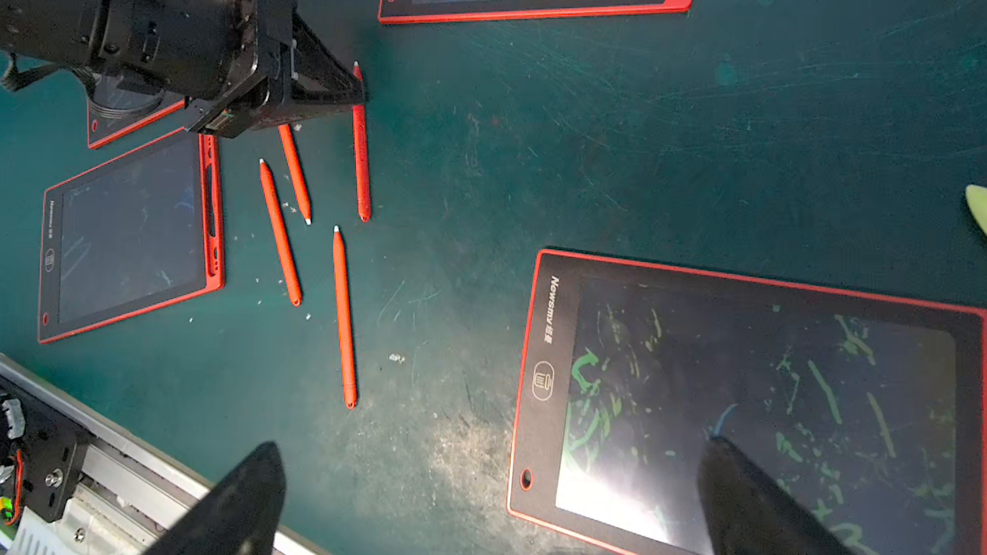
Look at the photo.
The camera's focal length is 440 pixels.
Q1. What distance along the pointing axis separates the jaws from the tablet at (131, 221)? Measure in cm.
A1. 29.6cm

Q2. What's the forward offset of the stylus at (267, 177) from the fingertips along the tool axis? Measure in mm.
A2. 271mm

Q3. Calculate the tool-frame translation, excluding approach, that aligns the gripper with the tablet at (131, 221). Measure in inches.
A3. left 12.7in and down 3.7in

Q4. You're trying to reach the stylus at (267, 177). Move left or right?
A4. left

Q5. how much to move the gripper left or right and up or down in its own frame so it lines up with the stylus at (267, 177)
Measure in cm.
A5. left 17.6cm and down 4.3cm

